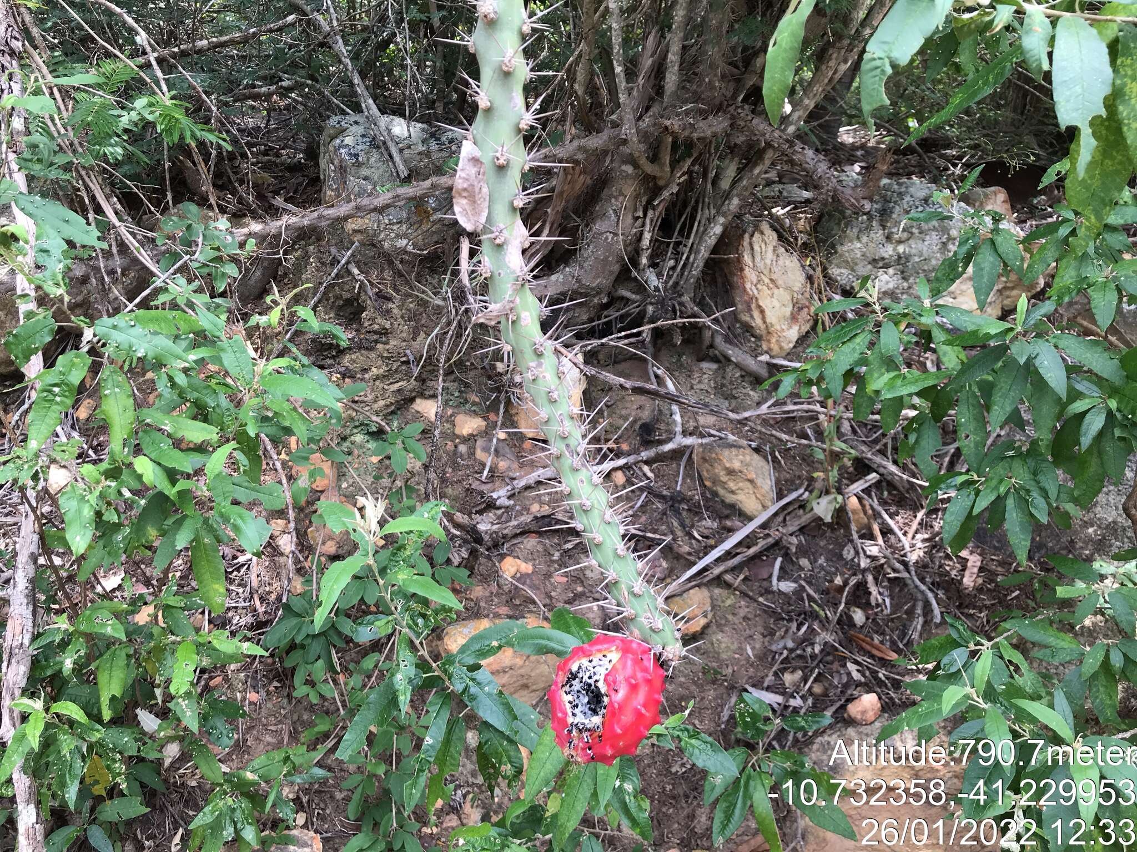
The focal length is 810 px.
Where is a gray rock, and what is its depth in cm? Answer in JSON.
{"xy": [894, 243], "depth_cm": 145.8}
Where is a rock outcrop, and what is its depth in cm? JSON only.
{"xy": [376, 176], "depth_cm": 142.4}
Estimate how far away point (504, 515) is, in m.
1.276
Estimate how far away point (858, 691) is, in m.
1.156
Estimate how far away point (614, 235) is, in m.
1.318
